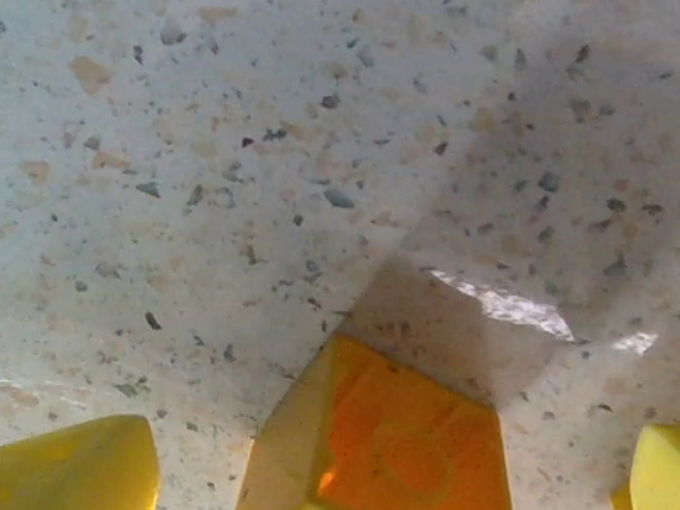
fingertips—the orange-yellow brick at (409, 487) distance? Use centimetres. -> Looks like 0.8 centimeters.
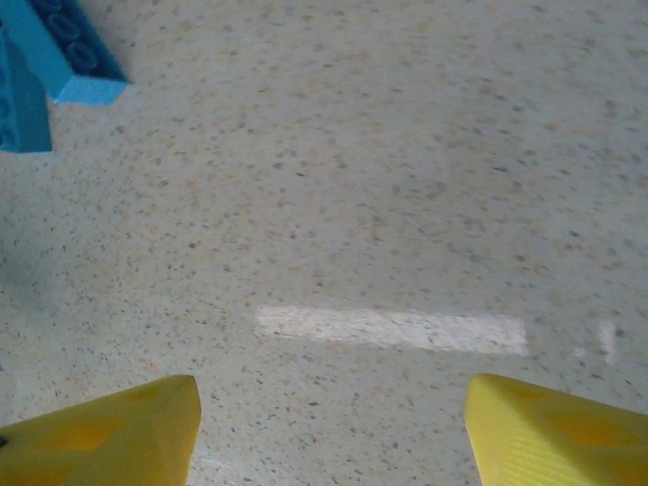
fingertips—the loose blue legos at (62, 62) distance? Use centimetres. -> Looks like 18.8 centimeters.
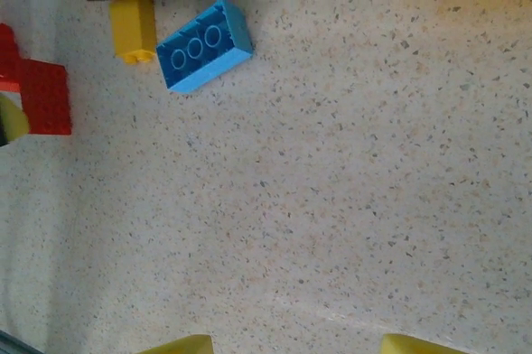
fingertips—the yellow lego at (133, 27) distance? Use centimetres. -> Looks like 27.2 centimeters.
